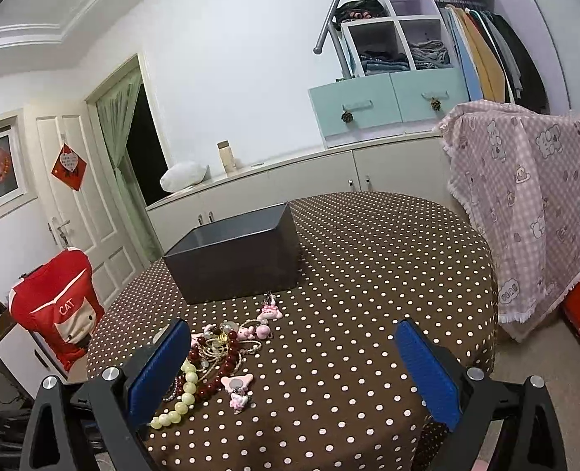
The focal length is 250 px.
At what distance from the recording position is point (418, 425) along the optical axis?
99 millimetres

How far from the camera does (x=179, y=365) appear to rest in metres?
0.091

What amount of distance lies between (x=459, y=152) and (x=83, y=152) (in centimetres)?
257.1

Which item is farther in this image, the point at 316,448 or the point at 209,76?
the point at 209,76

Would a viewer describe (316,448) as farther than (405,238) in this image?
No

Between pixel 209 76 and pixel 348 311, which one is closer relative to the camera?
pixel 348 311

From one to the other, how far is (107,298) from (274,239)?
201.6 cm

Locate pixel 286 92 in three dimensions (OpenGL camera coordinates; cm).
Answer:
(-2.1, 83.6, -132.5)

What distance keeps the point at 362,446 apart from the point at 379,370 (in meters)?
0.054

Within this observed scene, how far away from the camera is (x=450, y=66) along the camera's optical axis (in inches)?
32.39

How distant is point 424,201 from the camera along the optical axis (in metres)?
0.370

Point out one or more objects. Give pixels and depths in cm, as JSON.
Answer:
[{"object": "beads", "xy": [212, 364], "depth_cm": 18.4}, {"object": "box", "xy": [233, 261], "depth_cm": 25.1}, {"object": "table", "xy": [356, 311], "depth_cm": 19.9}]

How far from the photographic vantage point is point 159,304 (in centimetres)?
30.4

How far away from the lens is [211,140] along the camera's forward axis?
1.538 m

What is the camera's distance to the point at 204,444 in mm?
113

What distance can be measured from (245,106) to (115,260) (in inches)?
63.67

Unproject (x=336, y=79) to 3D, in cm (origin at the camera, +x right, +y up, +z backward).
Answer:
(25.3, 87.3, -122.0)

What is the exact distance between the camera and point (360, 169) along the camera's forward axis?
0.995 meters
